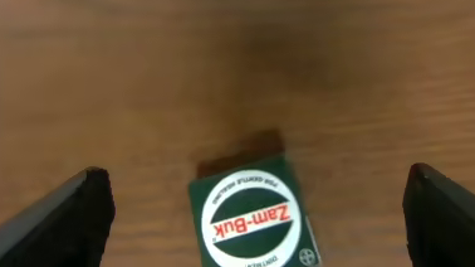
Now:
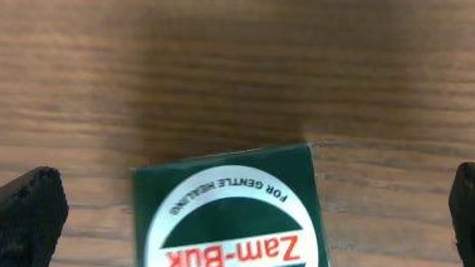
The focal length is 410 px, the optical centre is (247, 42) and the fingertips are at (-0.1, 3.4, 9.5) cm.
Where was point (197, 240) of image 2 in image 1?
[229, 216]
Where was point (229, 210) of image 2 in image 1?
[245, 196]
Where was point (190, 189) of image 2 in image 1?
[221, 188]
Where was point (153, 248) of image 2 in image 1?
[205, 225]
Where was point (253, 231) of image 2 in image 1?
[260, 206]
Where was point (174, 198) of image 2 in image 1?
[213, 194]
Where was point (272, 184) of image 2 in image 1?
[267, 178]
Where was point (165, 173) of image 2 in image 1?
[206, 181]
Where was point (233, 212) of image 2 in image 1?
[247, 196]
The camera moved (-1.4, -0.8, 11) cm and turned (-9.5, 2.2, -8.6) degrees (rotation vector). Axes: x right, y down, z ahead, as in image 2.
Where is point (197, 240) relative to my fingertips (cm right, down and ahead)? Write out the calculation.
Match in image 1: (229, 216)
Lens distortion: small
Corrected for the turn = (229, 216) rotated by (9.5, -2.2, 8.6) degrees = (195, 136)
Parallax in y = 136 - 240 = -104 px
Pixels from centre = 136 - 42 = 94 px
Depth = (focal length · move down - pixels from centre · move ahead) / parallax = (410 · (-0.8) - 94 · 11) / (-104) = (-328 - 1034) / (-104) = -1362 / (-104) = 13.1 cm
Right of the camera = (x - centre x) · depth / focal length = (197 - 247) · 13.1 / 410 = -1.6 cm
Down from the camera = (y - centre y) · depth / focal length = (240 - 42) · 13.1 / 410 = 6.3 cm
Offset = (right, down, depth) - fingertips = (-1.6, 6.3, 13.1) - (-0.1, 3.4, 9.5) = (-1.5, 2.9, 3.6) cm
Between the fingers? no
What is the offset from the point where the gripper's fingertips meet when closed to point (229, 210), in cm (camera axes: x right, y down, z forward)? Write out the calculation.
Match in image 1: (245, 196)
Lens distortion: small
Corrected for the turn = (245, 196) rotated by (9.5, -2.2, 8.6) degrees = (213, 120)
Parallax in y = 120 - 210 = -90 px
Pixels from centre = 120 - 42 = 78 px
Depth = (focal length · move down - pixels from centre · move ahead) / parallax = (410 · (-0.8) - 78 · 11) / (-90) = (-328 - 858) / (-90) = -1186 / (-90) = 13.2 cm
Right of the camera = (x - centre x) · depth / focal length = (229 - 247) · 13.2 / 410 = -0.6 cm
Down from the camera = (y - centre y) · depth / focal length = (210 - 42) · 13.2 / 410 = 5.4 cm
Offset = (right, down, depth) - fingertips = (-0.6, 5.4, 13.2) - (-0.1, 3.4, 9.5) = (-0.5, 2.0, 3.7) cm
Between the fingers? no
